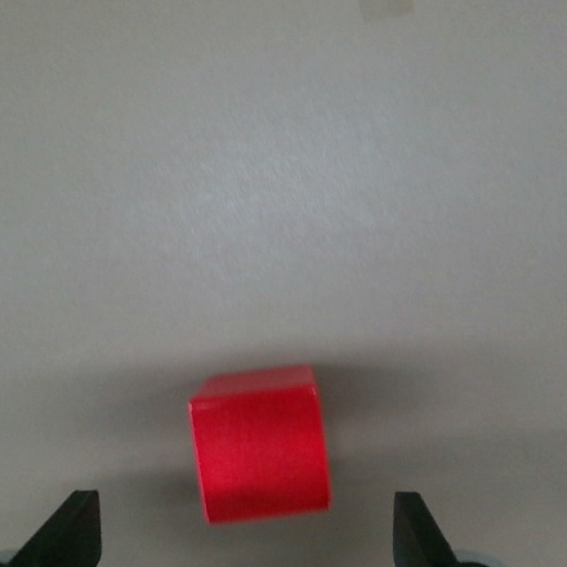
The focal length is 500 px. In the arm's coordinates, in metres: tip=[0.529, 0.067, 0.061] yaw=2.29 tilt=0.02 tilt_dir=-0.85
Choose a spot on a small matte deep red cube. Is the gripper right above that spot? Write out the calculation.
Small matte deep red cube: pixel (257, 419)
Where the gripper would land: (253, 477)
Offset right in the picture ≈ 0.002 m
Offset up in the picture ≈ 0.022 m
Picture right, in the arm's axes = (cos(yaw), sin(yaw)) = (cos(2.29), sin(2.29)) = (-0.659, 0.752)
Picture up, in the arm's axes = (-sin(yaw), cos(yaw)) = (-0.752, -0.659)
Move = offset right * picture right + offset up * picture up = 0.002 * (-0.659, 0.752) + 0.022 * (-0.752, -0.659) = (-0.018, -0.013) m
Target = tip + move = (0.529, 0.067) + (-0.018, -0.013) = (0.511, 0.054) m
Length of the move = sqrt((-0.018)^2 + (-0.013)^2) = 0.022 m
Lined up (within 0.02 m)? 0.022 >= 0.02, so no
